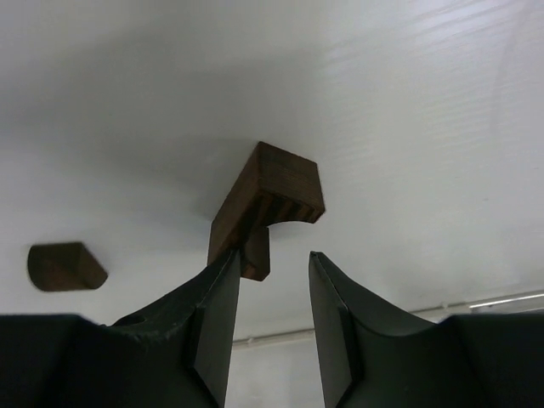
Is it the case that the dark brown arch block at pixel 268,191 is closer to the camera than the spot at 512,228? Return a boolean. True
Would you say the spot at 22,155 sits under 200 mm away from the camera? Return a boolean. True
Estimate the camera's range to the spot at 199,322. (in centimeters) 7.2 cm.
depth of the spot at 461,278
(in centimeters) 23.1 cm.
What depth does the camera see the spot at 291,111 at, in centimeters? 13.1 cm.
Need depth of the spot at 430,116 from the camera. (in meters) 0.135 m.
